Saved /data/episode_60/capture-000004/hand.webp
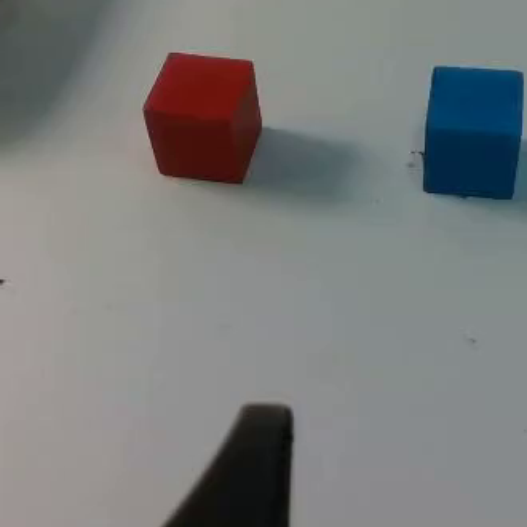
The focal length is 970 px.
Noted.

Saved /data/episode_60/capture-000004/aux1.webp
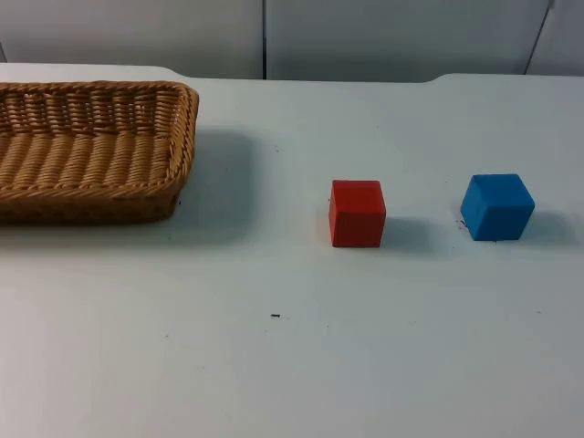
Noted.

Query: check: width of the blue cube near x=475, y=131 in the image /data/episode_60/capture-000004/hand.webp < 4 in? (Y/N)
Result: Y
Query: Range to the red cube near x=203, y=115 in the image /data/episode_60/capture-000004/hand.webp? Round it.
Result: 20 in
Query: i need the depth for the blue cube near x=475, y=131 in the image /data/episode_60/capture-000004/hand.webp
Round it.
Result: 19 in
